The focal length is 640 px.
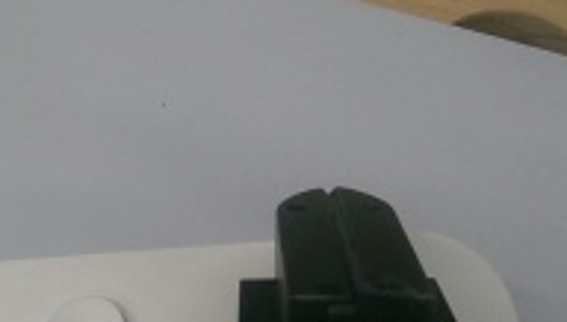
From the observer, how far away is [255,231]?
15.5 cm

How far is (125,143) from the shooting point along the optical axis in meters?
0.17

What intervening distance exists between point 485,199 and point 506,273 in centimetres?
2.1

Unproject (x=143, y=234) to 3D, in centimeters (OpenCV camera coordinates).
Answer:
(-3.4, 1.8, 15.5)

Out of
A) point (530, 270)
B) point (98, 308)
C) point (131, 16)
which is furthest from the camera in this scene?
point (131, 16)

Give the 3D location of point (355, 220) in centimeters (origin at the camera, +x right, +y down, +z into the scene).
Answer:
(1.0, 0.8, 8.6)

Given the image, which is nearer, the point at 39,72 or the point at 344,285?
the point at 344,285

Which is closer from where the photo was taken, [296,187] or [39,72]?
[296,187]

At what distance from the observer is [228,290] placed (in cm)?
11.1

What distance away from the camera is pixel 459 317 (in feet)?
0.35

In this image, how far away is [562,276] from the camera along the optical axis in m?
0.15

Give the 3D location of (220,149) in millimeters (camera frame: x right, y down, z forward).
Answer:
(-17, -3, 172)

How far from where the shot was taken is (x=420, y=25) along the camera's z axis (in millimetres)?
199

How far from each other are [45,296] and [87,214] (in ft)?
0.17

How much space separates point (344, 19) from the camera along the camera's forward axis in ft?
0.66

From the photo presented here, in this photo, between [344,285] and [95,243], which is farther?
[95,243]

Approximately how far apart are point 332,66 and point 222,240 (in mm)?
66

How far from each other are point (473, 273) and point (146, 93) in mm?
110

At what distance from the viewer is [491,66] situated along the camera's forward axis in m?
0.19

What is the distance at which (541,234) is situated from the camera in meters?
0.15

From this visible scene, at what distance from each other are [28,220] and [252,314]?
9.8 centimetres

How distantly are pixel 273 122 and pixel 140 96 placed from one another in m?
0.04

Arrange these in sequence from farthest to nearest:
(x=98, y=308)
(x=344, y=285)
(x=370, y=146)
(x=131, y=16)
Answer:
(x=131, y=16)
(x=370, y=146)
(x=98, y=308)
(x=344, y=285)
